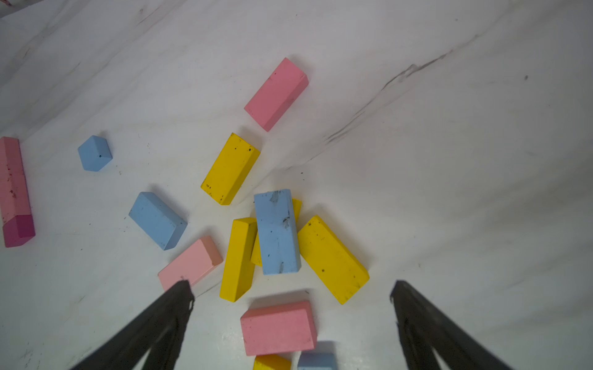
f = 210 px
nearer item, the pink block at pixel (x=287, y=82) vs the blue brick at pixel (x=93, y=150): The pink block.
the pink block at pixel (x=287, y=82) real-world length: 2 inches.
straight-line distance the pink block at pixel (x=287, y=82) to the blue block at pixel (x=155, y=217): 7 inches.
